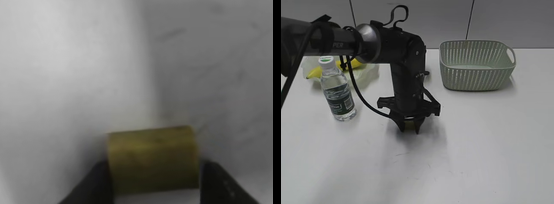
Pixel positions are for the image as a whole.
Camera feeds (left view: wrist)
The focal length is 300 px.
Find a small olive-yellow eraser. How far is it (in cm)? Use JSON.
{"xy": [152, 158], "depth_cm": 10.9}
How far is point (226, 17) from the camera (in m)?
0.101
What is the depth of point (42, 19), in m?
0.099
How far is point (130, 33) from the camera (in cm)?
10.2
